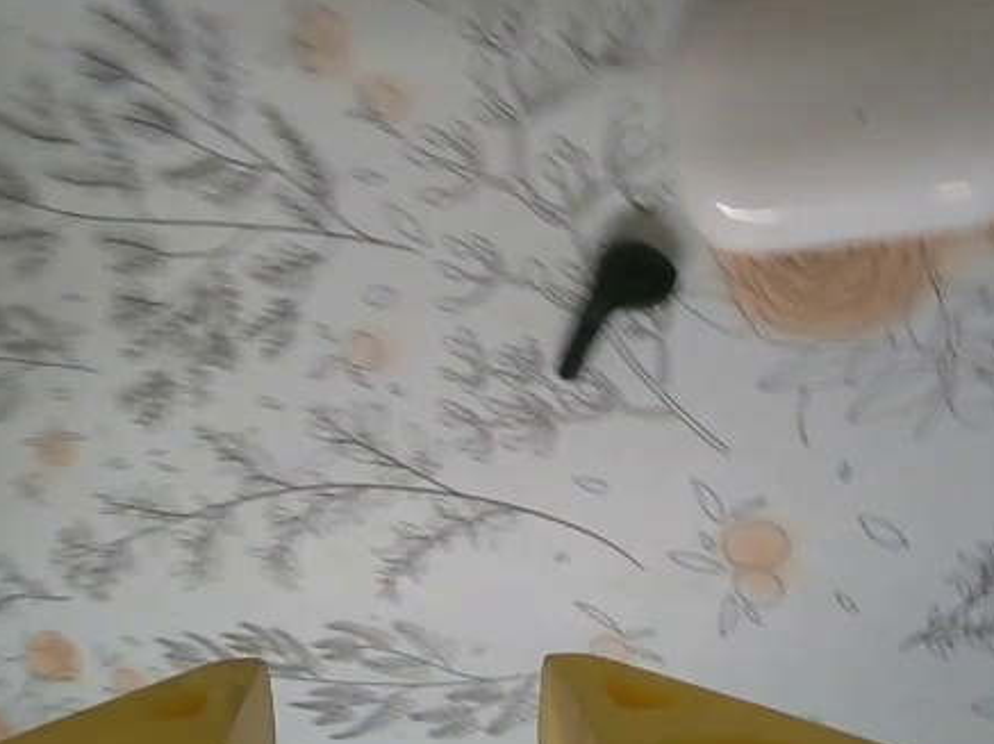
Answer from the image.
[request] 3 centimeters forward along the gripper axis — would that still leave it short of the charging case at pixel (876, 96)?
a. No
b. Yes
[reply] b. Yes
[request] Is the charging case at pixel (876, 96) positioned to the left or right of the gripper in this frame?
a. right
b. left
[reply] a. right
